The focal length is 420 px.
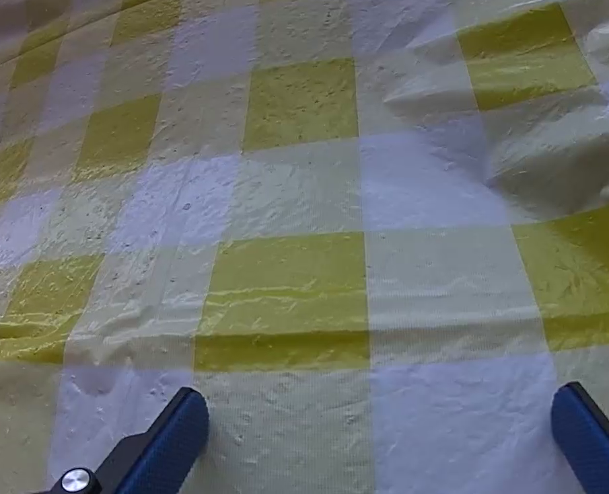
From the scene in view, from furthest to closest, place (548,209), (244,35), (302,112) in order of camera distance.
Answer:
(244,35), (302,112), (548,209)

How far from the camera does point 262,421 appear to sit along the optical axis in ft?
0.374

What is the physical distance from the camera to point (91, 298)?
6.19 inches

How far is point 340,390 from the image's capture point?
4.58 inches

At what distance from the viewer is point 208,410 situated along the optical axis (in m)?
0.119

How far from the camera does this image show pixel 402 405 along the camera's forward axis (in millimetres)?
110

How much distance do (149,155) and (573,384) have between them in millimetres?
215

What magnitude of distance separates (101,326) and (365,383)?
10.2cm

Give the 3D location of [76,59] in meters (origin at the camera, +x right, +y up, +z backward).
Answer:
(-0.178, 0.142, -0.258)

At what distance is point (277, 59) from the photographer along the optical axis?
217 millimetres

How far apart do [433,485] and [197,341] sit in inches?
3.41

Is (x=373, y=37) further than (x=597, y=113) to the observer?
Yes

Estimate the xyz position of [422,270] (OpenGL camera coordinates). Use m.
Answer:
(0.040, -0.008, -0.139)

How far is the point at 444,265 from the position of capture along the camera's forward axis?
0.453 ft

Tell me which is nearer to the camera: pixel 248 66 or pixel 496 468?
pixel 496 468

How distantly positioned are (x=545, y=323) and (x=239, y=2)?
0.250m

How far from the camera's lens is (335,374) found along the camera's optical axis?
4.73 inches

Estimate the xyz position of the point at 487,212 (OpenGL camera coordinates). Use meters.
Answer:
(0.070, 0.014, -0.150)

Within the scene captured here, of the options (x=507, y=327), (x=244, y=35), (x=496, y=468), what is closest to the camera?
(x=496, y=468)

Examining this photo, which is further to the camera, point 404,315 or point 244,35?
point 244,35

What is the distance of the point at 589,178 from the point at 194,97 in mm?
203

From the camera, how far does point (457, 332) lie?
0.398 ft

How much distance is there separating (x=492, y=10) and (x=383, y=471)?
218mm
